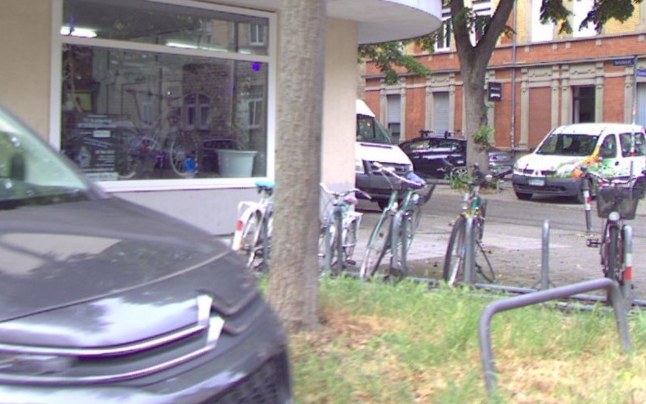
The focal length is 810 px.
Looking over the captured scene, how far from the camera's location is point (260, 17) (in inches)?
442

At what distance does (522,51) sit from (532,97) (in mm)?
1906

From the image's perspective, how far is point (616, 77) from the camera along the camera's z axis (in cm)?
3148

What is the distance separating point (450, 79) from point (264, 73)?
27449mm

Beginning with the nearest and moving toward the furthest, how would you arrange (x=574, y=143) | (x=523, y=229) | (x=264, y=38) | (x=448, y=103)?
(x=264, y=38) → (x=523, y=229) → (x=574, y=143) → (x=448, y=103)

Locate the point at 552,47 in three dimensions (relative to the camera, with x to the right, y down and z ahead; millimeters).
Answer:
(8915, -5956, 33534)

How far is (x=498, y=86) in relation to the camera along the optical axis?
35220mm

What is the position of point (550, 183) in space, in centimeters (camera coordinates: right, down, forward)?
(485, -43, 1864)

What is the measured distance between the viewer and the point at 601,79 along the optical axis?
105 feet

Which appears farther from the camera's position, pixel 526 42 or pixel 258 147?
pixel 526 42

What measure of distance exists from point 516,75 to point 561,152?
1593 cm

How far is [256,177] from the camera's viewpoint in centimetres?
1078

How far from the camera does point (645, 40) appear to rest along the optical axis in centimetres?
3058

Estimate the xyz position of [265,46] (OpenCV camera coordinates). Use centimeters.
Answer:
(-82, -207, 1112)

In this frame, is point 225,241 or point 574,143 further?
point 574,143

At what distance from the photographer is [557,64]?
1312 inches

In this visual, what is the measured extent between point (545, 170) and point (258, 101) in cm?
959

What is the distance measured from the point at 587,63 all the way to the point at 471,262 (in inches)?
1024

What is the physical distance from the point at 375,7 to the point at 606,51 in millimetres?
22839

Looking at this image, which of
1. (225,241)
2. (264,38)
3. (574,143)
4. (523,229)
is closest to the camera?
(225,241)

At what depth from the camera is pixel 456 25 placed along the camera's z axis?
831 inches

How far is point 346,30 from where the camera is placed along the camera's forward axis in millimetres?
12102

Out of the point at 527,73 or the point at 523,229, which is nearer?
the point at 523,229
